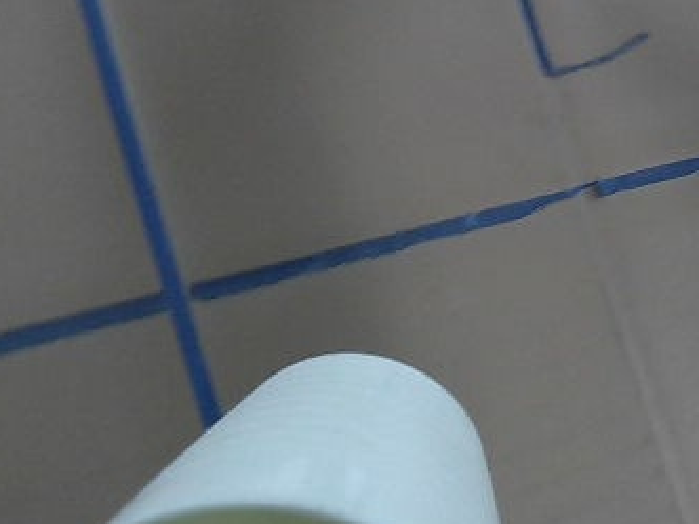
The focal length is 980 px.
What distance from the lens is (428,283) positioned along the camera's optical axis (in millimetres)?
528

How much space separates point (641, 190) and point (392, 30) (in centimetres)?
17.6

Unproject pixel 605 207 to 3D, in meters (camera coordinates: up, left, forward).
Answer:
(0.033, -0.152, 0.574)

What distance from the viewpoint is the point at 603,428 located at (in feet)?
1.750

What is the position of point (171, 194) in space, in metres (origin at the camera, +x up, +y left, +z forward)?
(0.033, 0.088, 0.503)

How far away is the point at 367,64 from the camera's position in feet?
1.818

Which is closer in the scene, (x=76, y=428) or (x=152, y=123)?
(x=76, y=428)

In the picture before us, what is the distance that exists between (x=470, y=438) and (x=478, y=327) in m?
0.333

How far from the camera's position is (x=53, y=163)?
0.491 meters

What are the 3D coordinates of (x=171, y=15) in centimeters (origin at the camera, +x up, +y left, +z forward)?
(12.7, 9.1, 52.9)

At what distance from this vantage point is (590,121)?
588 mm

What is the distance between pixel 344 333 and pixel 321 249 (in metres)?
0.046

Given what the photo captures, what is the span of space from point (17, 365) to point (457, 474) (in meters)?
0.333

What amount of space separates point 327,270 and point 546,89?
182mm

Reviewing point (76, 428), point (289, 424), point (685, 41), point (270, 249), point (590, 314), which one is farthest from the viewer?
point (685, 41)

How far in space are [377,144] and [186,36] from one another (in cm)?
11.3

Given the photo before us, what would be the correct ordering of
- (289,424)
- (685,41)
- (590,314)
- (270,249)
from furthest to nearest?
(685,41) > (590,314) > (270,249) > (289,424)

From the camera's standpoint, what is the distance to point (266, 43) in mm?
540

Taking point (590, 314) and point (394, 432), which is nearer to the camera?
point (394, 432)

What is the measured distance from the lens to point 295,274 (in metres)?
0.509

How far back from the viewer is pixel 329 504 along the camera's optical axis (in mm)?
138

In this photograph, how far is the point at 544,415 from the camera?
526 mm

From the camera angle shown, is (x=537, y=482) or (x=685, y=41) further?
(x=685, y=41)
